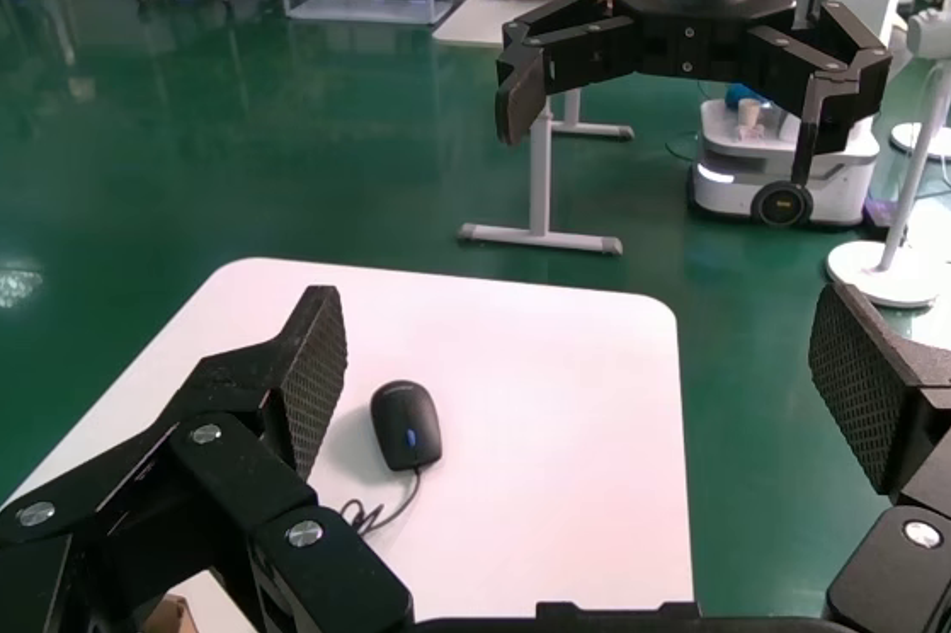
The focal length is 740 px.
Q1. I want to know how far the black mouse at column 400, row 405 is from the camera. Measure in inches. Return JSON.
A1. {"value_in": 26.0}

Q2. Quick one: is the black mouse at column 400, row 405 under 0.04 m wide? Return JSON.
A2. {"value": false}

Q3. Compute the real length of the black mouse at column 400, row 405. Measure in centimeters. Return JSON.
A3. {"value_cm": 8.1}

